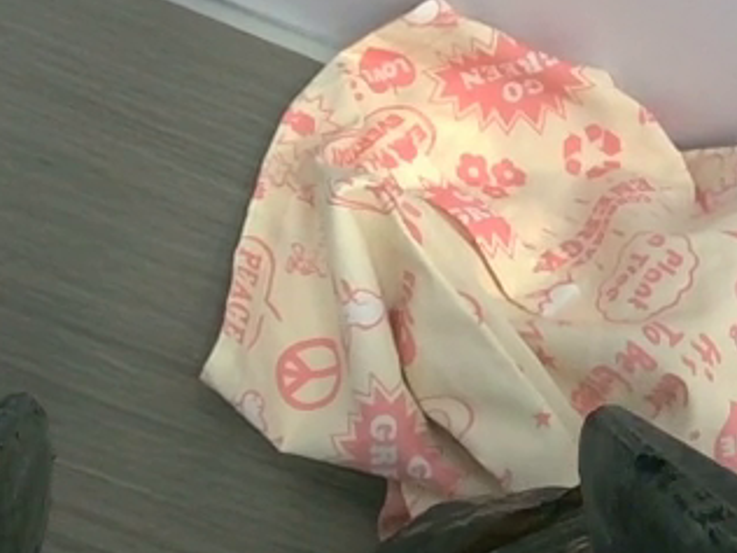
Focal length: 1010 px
Q: What's the depth of pixel <269, 12> in this frame in meters? No need to be exact. Format: JSON
A: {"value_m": 0.48}
Q: pixel <45, 551> further than 0.2 m from cam
Format: JSON
A: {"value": true}
Q: How far is pixel <211, 3> from me, looking through this camera in meters? No need to be exact. Format: JSON
A: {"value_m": 0.48}
Q: Quick one: depth of pixel <525, 215> in meters? No need to be exact. Format: JSON
A: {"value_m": 0.44}
Q: What's the distance from my viewpoint to pixel <92, 129> in meters? No need to be exact. Format: JSON
A: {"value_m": 0.43}
Q: distance from camera to pixel <96, 376> in meters? No need to be exact. Format: JSON
A: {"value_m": 0.39}
Q: How far off is pixel <672, 276> from whoever took this picture in meters? No need to be exact. Format: JSON
A: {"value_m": 0.39}
